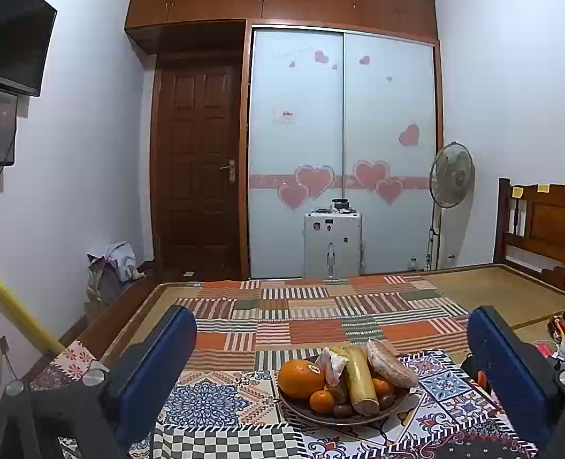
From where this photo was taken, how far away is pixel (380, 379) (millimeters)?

421

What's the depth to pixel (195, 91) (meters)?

2.778

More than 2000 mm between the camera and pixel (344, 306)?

No.

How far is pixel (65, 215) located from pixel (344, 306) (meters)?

1.577

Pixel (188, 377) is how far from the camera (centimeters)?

51.5

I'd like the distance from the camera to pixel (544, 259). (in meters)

1.271

